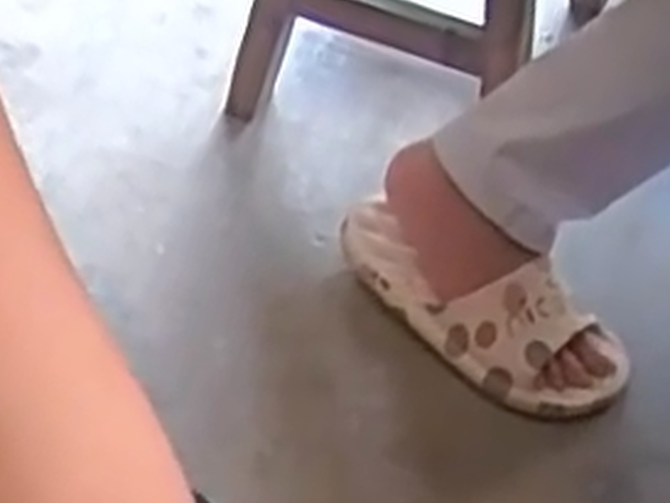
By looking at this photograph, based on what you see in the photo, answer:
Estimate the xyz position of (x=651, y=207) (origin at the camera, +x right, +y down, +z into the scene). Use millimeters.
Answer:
(277, -39, 1204)

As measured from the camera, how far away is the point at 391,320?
1058 mm

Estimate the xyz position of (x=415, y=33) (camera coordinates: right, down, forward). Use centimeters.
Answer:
(6.2, -16.6, 106.4)

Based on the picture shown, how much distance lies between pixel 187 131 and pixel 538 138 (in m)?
0.415

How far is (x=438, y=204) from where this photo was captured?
40.40 inches

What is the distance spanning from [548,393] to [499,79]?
24.1cm

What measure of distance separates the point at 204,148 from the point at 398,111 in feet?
0.569

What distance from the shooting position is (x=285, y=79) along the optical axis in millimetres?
1265

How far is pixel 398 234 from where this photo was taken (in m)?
1.057

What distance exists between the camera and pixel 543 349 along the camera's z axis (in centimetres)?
100.6

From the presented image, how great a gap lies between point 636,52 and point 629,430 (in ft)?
0.884

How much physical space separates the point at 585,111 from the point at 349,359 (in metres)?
0.268

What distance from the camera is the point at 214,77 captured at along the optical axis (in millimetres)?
1249

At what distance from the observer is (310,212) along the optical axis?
3.669ft

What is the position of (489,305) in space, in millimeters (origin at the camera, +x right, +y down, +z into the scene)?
(112, 39, 1000)

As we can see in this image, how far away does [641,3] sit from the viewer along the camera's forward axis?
3.087ft

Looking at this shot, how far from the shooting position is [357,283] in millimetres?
1072

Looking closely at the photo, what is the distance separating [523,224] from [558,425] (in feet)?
0.489
